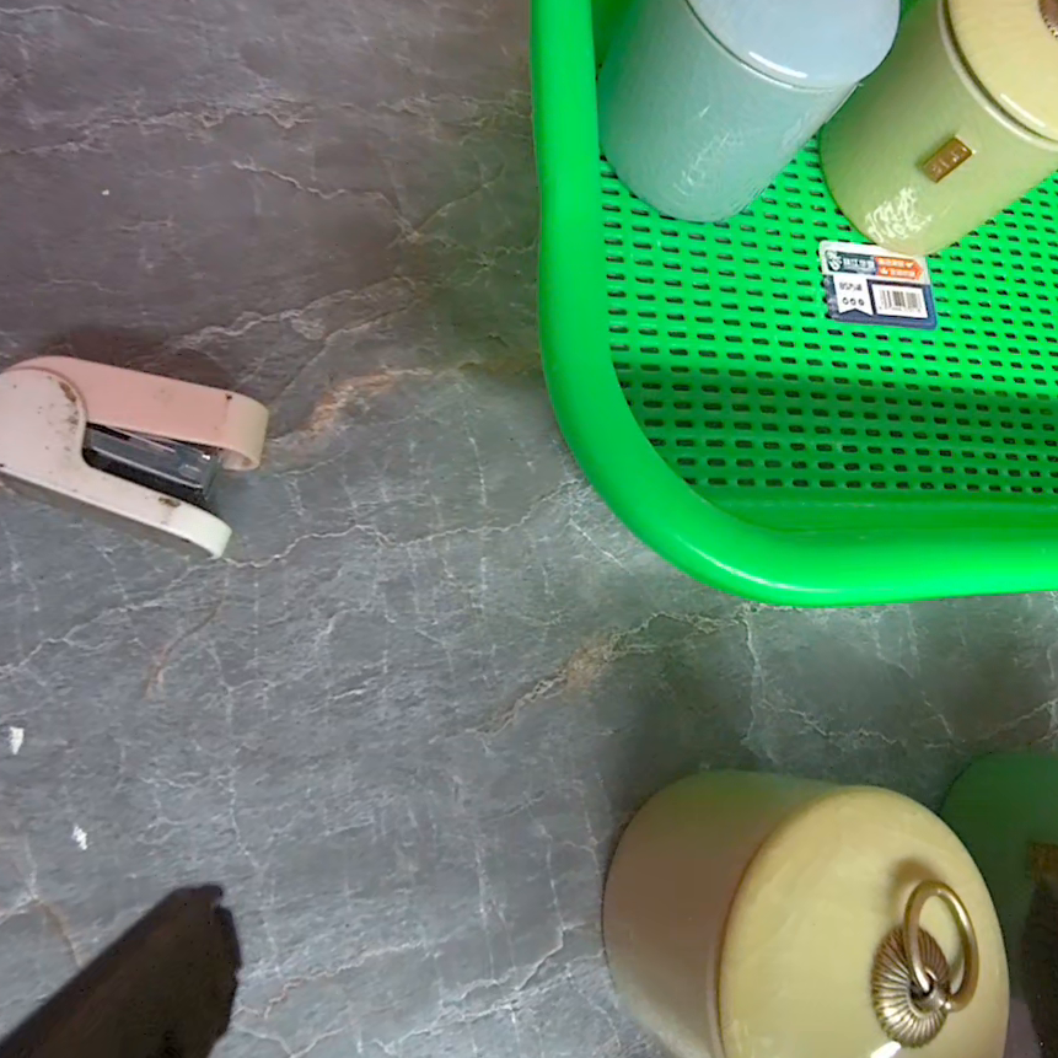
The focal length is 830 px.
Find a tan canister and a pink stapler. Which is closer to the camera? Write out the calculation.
Tan canister: at (994, 92), depth ~ 27.6 cm
Pink stapler: at (117, 440), depth ~ 22.1 cm
Comparison: 22.1 < 27.6
Closer to the camera: pink stapler
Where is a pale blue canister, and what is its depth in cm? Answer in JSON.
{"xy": [764, 15], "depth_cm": 24.3}
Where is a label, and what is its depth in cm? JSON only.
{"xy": [879, 286], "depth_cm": 35.2}
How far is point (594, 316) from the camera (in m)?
0.194
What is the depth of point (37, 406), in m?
0.211
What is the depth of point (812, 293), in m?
0.340
